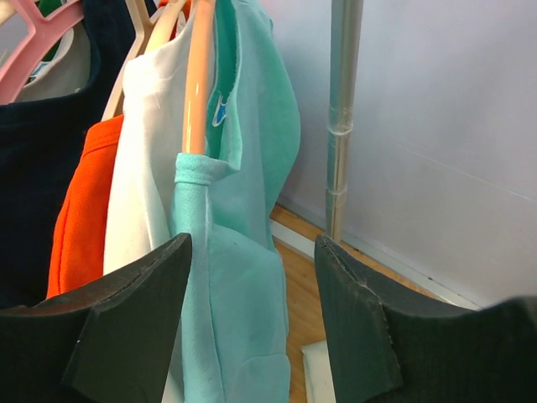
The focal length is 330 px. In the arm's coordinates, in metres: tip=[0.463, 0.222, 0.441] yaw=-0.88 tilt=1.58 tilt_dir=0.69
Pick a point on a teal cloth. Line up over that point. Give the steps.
Teal cloth: at (232, 336)
Going straight down, the gripper lands at: (264, 324)
Error right in the image ≈ -0.017 m
Error up in the image ≈ -0.020 m
Image right, in the arm's axes = (cos(yaw), sin(yaw)) = (cos(-0.88), sin(-0.88)) = (0.637, -0.771)
Image up, in the arm's axes = (-sin(yaw), cos(yaw)) = (0.771, 0.637)
Move = error right × image right + error up × image up = -0.017 × (0.637, -0.771) + (-0.020) × (0.771, 0.637) = (-0.026, 0.000) m
Goal = tip + move = (0.463, 0.222) + (-0.026, 0.000) = (0.437, 0.222) m
Distance to move = √((-0.026)² + 0.000²) = 0.026 m
Already lined up (within 0.02 m)? 0.026 ≥ 0.02, so no
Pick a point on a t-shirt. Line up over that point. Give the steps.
T-shirt: at (42, 132)
Going straight down, the gripper lands at: (264, 324)
Error right in the image ≈ -0.167 m
Error up in the image ≈ 0.117 m
Image right, in the arm's axes = (cos(yaw), sin(yaw)) = (cos(-0.88), sin(-0.88)) = (0.637, -0.771)
Image up, in the arm's axes = (-sin(yaw), cos(yaw)) = (0.771, 0.637)
Move = error right × image right + error up × image up = -0.167 × (0.637, -0.771) + 0.117 × (0.771, 0.637) = (-0.016, 0.203) m
Goal = tip + move = (0.463, 0.222) + (-0.016, 0.203) = (0.447, 0.425) m
Distance to move = √((-0.016)² + 0.203²) = 0.204 m
Already lined up (within 0.02 m)? 0.204 ≥ 0.02, so no
